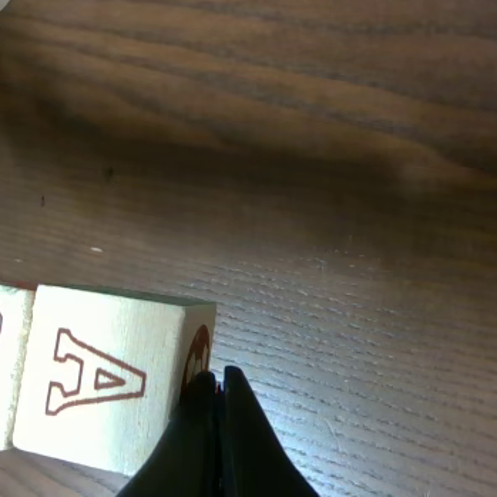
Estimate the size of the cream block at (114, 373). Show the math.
Actual size ≈ 3.0 cm
Opposite edges: (98, 467), (128, 293)
Apparent size = √((128 − 98)² + (467 − 293)²) = 177 px
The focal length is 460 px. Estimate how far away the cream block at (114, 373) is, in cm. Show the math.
Distance from the camera = focal length × actual size / apparent size = 460 × 3.0 / 177 = 7.8 cm
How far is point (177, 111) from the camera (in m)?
0.20
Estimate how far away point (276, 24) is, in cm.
18.4
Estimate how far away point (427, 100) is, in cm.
16.4
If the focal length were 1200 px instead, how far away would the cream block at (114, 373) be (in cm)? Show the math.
Distance from the camera = focal length × actual size / apparent size = 1200 × 3.0 / 177 = 20.3 cm
